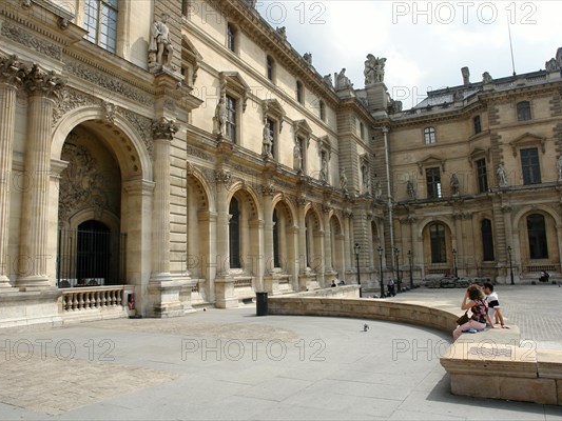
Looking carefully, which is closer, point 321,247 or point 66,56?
point 66,56

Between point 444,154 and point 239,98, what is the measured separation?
97.3 feet

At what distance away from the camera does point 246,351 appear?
869 cm

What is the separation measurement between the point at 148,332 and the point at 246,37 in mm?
19989

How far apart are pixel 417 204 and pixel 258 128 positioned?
2573cm

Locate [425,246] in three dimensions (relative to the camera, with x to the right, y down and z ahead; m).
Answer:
(14.99, 3.77, 46.69)

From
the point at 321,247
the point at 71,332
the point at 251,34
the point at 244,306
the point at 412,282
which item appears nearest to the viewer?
the point at 71,332

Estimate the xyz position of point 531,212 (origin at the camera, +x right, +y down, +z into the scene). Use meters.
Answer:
(22.65, 0.14, 40.53)

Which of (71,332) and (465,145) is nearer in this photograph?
(71,332)

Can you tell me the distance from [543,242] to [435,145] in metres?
14.1

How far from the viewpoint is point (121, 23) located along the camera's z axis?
630 inches

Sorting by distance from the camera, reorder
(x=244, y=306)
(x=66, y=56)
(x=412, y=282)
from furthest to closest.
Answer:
(x=412, y=282), (x=244, y=306), (x=66, y=56)

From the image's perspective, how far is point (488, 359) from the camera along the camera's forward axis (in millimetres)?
5433

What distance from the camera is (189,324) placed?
13062 mm

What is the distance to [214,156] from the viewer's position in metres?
21.8

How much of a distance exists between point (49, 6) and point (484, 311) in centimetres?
1328

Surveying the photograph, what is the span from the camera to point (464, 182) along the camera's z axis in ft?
150

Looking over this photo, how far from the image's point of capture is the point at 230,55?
79.4 feet

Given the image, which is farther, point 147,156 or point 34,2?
point 147,156

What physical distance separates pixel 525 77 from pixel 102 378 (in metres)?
52.3

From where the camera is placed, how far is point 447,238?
45892 mm

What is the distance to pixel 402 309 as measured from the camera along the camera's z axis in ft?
42.8

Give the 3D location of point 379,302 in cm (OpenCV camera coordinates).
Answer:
(303, 284, 1389)
